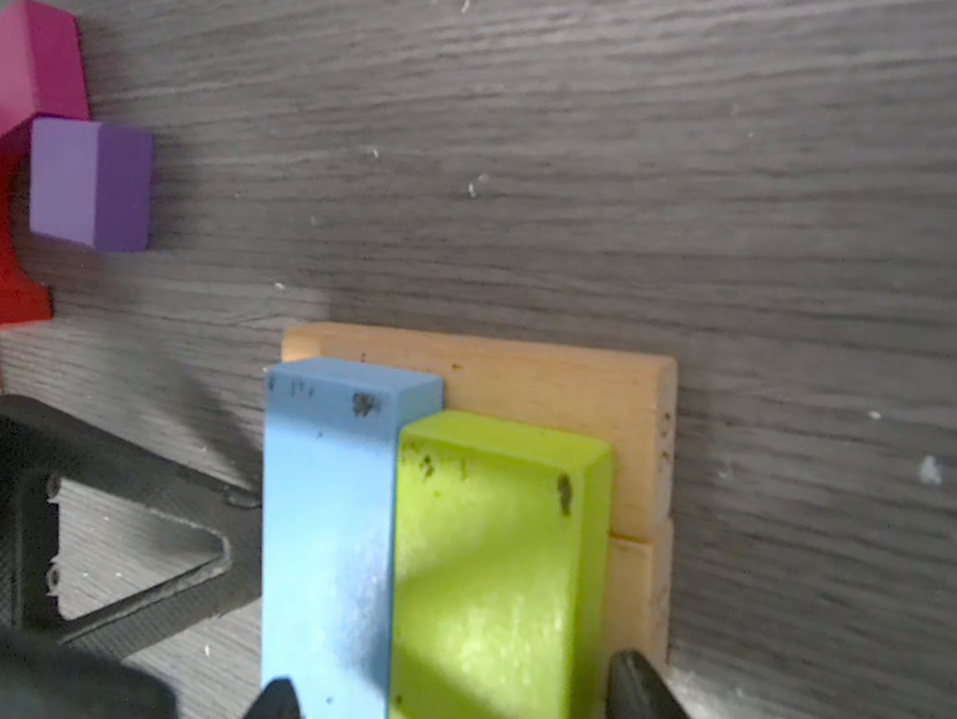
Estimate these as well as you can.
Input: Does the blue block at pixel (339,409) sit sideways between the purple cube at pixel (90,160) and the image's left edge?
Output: no
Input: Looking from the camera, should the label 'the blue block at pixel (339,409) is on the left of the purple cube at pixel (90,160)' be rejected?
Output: yes
